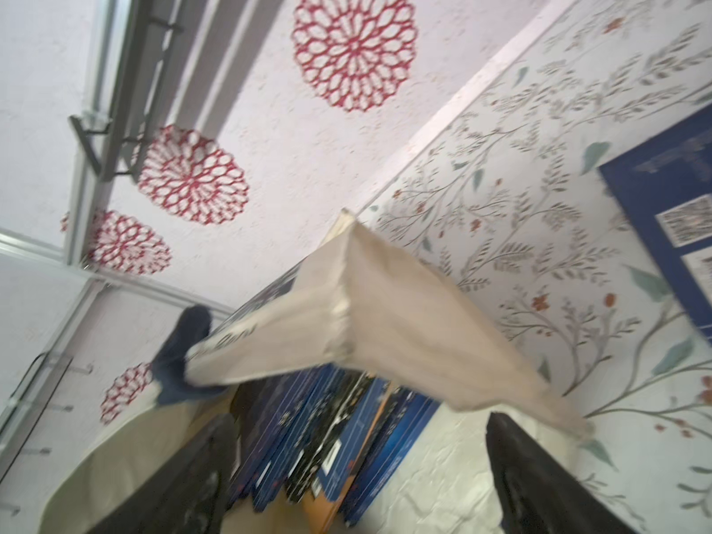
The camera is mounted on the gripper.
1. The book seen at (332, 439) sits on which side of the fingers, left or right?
I'm going with left.
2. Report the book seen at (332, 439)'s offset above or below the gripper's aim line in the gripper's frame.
You'd move 7.3 inches down.
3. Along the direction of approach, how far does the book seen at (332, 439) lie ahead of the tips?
About 4.9 inches.
